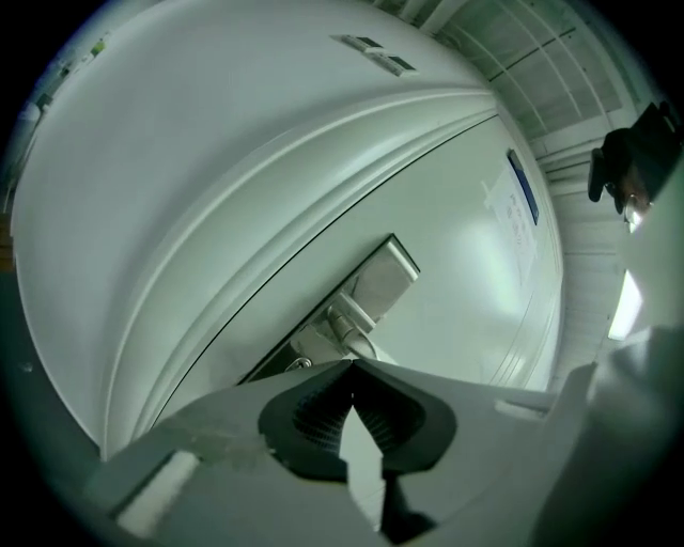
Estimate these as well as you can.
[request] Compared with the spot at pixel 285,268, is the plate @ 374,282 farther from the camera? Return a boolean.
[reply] true
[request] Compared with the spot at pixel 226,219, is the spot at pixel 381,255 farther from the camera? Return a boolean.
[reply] true
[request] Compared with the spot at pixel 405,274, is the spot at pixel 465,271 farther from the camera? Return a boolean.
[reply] true
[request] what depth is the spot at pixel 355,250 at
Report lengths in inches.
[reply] 7.8 in
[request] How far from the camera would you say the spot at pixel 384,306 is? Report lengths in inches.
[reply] 8.4 in
